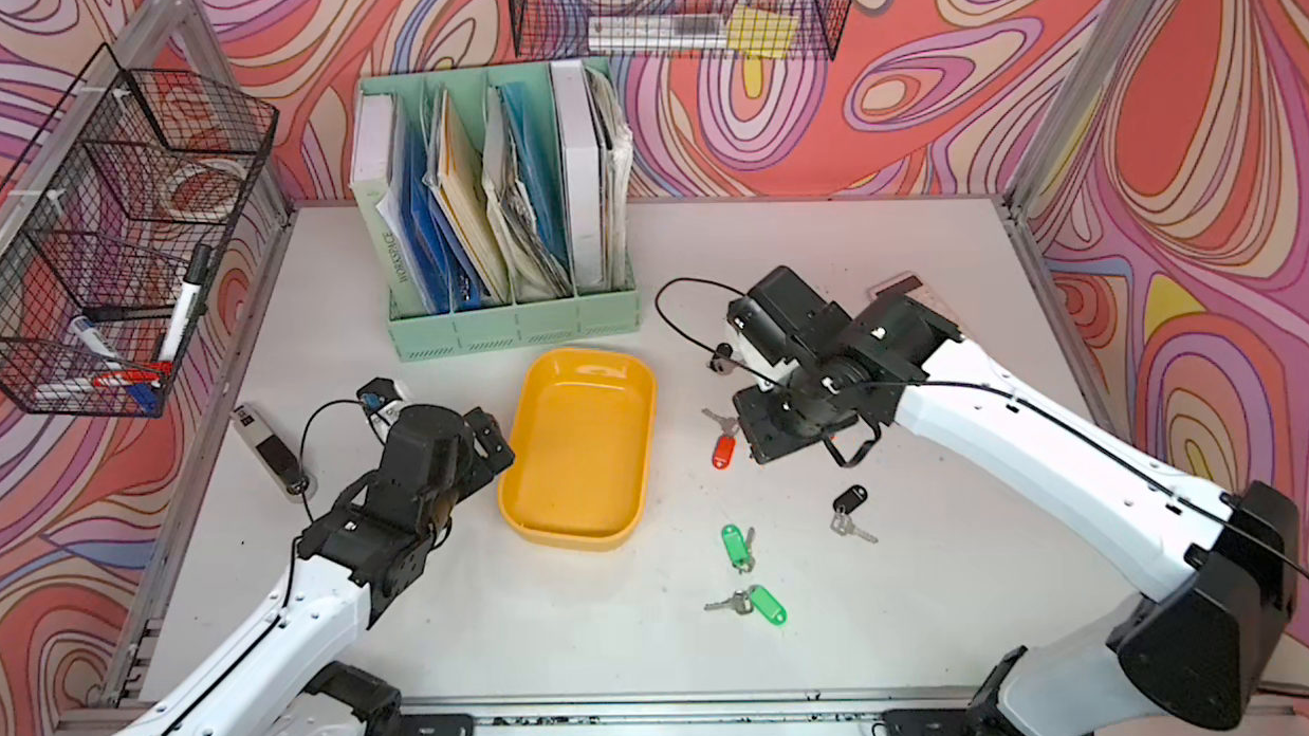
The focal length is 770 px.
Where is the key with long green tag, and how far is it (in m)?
(739, 547), 0.889 m
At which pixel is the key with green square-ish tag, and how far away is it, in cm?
(757, 596), 84.7 cm
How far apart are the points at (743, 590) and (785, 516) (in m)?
0.104
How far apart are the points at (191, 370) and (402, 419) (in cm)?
53.4
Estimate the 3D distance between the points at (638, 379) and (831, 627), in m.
0.345
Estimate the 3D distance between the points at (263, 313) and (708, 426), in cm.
64.2
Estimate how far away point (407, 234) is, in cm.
93.0
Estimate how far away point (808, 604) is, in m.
0.839
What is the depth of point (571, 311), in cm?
100.1
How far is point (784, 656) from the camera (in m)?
0.826
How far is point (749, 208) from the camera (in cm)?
125.2
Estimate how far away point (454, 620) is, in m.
0.847
